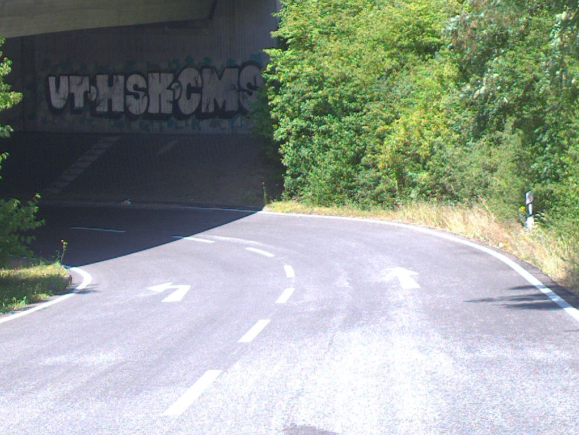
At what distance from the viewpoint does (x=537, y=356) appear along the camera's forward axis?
54.0ft

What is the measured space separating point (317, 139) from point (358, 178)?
113 inches

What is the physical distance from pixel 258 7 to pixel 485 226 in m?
22.2

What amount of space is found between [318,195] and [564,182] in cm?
2010

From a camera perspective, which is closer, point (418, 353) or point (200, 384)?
point (200, 384)

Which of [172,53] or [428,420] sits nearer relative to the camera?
[428,420]

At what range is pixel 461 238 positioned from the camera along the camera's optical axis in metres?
37.2

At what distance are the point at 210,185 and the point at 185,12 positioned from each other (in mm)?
5065

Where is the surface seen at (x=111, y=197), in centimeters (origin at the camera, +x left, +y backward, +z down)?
(524, -5725, -57)

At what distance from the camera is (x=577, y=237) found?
3173cm

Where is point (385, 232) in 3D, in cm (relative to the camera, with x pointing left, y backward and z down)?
(-201, -4037, 32)

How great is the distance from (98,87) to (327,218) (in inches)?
783

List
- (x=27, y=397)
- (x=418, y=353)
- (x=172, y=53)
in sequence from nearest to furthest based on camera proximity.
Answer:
1. (x=27, y=397)
2. (x=418, y=353)
3. (x=172, y=53)

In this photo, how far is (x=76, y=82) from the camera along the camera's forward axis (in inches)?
2549

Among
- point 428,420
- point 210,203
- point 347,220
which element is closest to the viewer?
point 428,420

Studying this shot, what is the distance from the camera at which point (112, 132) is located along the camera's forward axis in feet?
205

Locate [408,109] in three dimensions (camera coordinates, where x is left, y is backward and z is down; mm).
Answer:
(-2940, -47992, -2643)

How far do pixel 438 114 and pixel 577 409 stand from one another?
33.6 m

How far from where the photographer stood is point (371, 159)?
4924 centimetres

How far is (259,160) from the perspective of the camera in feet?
184

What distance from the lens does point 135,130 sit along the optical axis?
62.6 metres

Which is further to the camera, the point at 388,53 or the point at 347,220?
the point at 388,53

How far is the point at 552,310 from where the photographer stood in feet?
69.5
